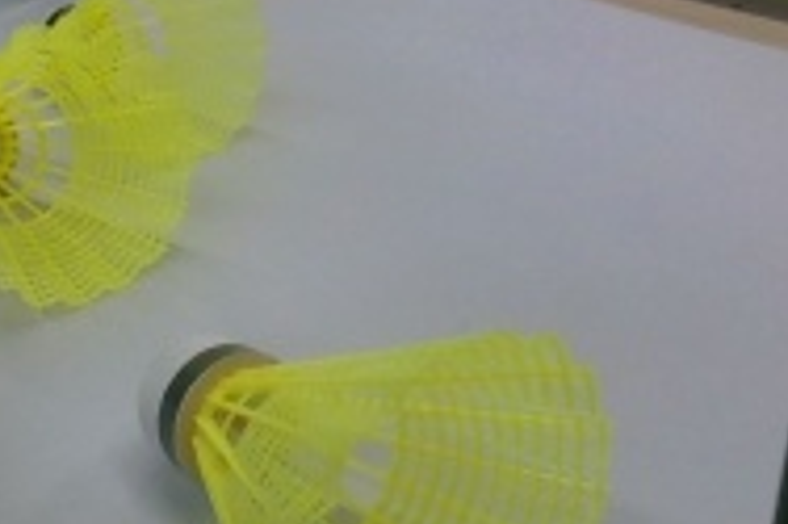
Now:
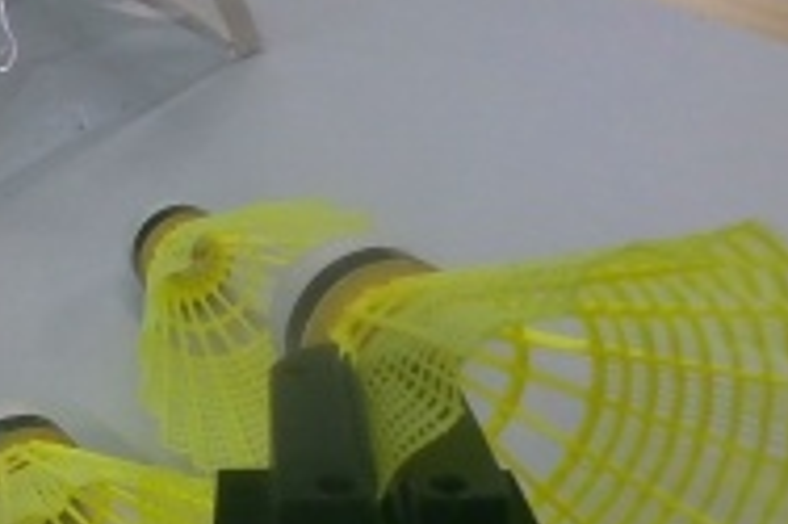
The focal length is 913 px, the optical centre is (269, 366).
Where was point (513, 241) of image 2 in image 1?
[328, 65]
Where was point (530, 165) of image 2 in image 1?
[335, 30]
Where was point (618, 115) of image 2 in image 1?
[395, 9]
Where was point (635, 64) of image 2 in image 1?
out of view
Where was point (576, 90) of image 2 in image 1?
out of view
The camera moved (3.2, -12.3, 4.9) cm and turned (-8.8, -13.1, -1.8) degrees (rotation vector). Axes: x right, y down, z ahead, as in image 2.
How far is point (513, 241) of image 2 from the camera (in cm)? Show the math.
In image 1: (328, 65)
Lens distortion: small
With the camera's turn undone = (328, 65) rotated by (8.8, 13.1, 1.8) degrees = (570, -113)
Disparity in y = -113 - 241 = -354 px
Pixels from centre = -113 - 366 = -479 px
Depth = (focal length · move down - pixels from centre · move ahead) / disparity = (913 · (-12.3) - (-479) · 4.9) / (-354) = (-11229.9 - (-2347.1)) / (-354) = -8882.8 / (-354) = 25.1 cm
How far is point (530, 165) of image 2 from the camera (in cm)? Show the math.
In image 1: (335, 30)
Lens distortion: small
With the camera's turn undone = (335, 30) rotated by (8.8, 13.1, 1.8) degrees = (581, -156)
Disparity in y = -156 - 165 = -321 px
Pixels from centre = -156 - 366 = -522 px
Depth = (focal length · move down - pixels from centre · move ahead) / disparity = (913 · (-12.3) - (-522) · 4.9) / (-321) = (-11229.9 - (-2557.8)) / (-321) = -8672.1 / (-321) = 27.0 cm
